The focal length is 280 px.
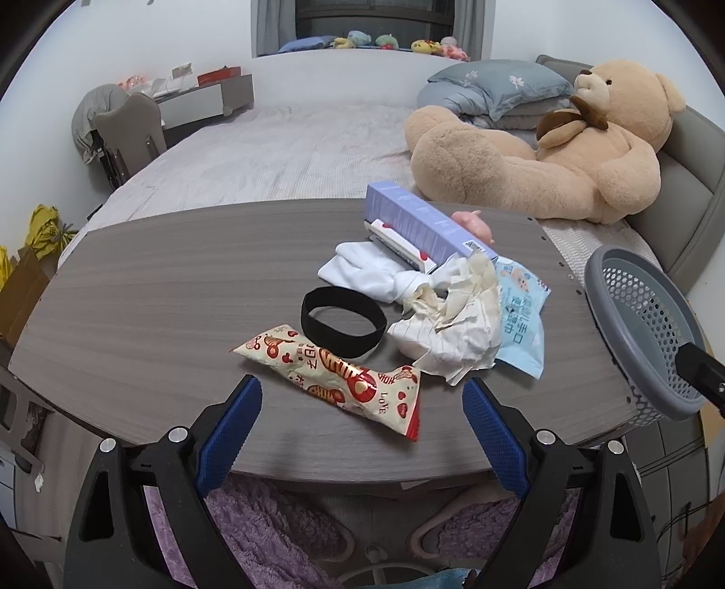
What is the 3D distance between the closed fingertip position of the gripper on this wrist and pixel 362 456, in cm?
5.8

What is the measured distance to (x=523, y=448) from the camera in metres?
0.07

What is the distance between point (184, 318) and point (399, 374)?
188mm

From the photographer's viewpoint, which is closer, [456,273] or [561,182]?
[456,273]

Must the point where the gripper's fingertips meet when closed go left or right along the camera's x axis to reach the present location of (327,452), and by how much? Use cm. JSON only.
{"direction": "left", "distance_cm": 2.1}

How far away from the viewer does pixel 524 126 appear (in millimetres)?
871

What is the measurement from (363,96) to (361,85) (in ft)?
0.24

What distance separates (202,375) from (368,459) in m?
0.13

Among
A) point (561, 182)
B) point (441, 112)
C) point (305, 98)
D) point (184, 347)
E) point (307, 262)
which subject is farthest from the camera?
point (305, 98)

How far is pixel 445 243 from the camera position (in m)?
0.21

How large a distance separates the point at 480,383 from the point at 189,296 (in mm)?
245

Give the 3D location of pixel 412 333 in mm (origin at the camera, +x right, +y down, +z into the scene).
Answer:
(29, 18, 163)

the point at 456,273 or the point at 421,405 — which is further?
the point at 456,273

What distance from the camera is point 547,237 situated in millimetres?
312

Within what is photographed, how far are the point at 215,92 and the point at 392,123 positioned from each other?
3.038 ft

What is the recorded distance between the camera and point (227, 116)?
1.21 meters

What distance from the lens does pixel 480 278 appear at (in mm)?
175

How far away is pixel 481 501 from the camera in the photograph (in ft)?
1.62

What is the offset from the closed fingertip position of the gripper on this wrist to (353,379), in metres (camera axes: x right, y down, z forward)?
(-0.005, 0.006, 0.014)

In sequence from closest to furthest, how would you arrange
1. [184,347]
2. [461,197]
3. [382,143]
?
[184,347] < [461,197] < [382,143]

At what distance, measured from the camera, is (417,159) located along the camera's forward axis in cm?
43.9

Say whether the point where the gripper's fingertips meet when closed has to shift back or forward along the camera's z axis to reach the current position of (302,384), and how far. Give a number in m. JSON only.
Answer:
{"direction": "forward", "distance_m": 0.039}

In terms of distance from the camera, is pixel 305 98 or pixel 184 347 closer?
pixel 184 347

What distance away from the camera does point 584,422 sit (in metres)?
0.15

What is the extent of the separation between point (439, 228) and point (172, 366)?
0.24 meters

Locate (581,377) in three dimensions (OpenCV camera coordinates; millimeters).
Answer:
(185, 63, 177)

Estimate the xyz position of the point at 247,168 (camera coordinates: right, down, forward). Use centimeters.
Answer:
(-31.8, -37.1, 65.4)
